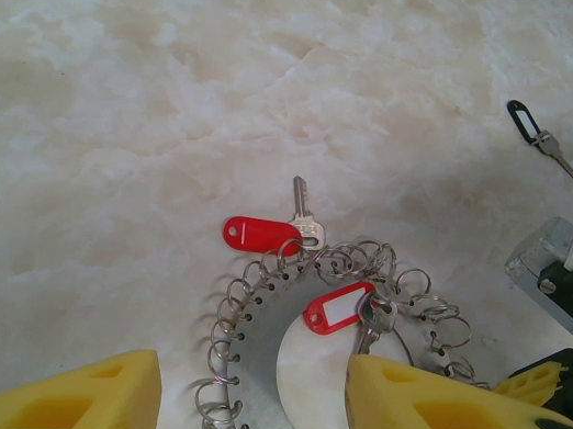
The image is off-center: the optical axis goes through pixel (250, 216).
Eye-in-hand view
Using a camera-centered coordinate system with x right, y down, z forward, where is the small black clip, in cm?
23.8, -9.8, 38.5
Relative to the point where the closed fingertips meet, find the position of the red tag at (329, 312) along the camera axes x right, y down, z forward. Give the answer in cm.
4.5, 2.1, 15.6
